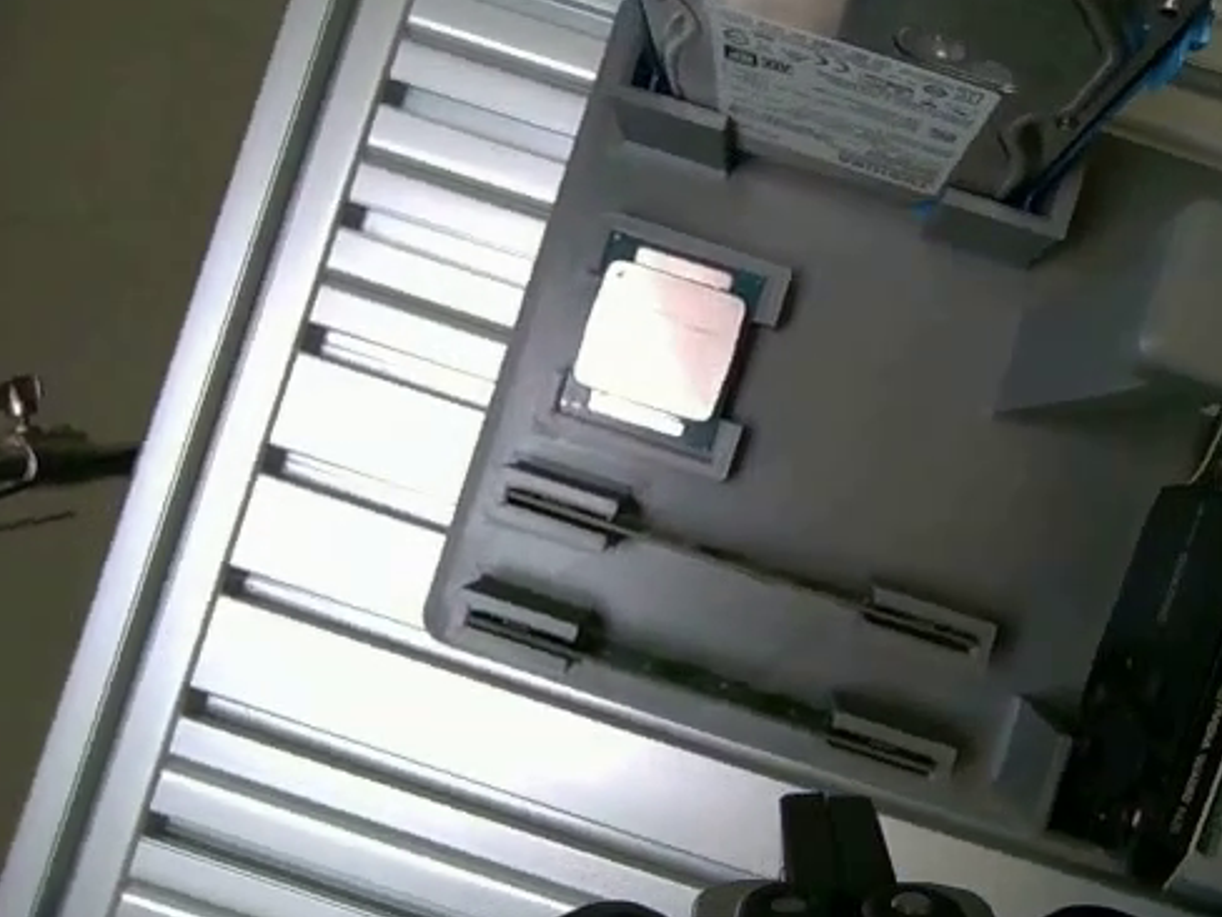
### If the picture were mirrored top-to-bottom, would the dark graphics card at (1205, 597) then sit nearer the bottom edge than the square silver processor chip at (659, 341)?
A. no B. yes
A

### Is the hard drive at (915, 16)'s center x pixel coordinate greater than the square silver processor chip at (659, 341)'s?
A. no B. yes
B

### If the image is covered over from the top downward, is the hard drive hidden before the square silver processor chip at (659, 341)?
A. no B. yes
B

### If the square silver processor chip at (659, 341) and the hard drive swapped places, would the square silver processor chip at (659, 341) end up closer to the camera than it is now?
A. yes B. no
A

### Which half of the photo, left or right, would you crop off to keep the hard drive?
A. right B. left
B

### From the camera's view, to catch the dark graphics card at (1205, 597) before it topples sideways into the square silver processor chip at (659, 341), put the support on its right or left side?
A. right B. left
B

